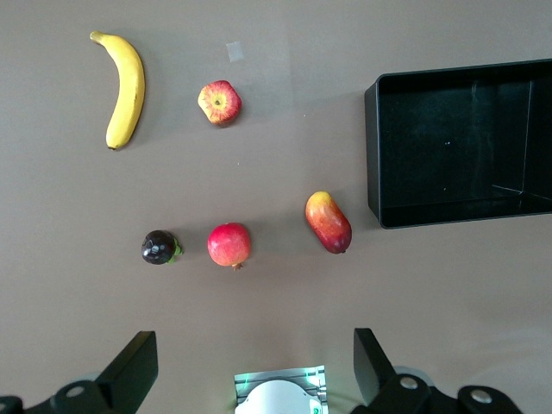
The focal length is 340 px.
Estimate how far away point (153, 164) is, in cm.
60.6
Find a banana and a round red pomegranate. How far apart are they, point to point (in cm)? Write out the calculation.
Banana: at (127, 60), depth: about 53.5 cm
Round red pomegranate: at (228, 243), depth: about 57.7 cm
Difference across the image: about 33.8 cm
Depth difference = 57.7 - 53.5 = 4.2 cm
Straight-line distance = sqrt(difference across the image^2 + depth difference^2) = sqrt(33.8^2 + 4.2^2) = 34.1 cm
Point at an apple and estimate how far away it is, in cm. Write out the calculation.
Location: (219, 99)
Edges: (208, 84), (231, 120)
Apparent size = sqrt((231 - 208)^2 + (120 - 84)^2) = 43 px
Actual size: about 6.5 cm
Depth = focal length * actual size / apparent size = 340 * 6.5 / 43 = 51.4 cm
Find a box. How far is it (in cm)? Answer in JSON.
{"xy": [459, 138], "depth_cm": 60.8}
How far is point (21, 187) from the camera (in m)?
0.609
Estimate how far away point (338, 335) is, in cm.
69.7
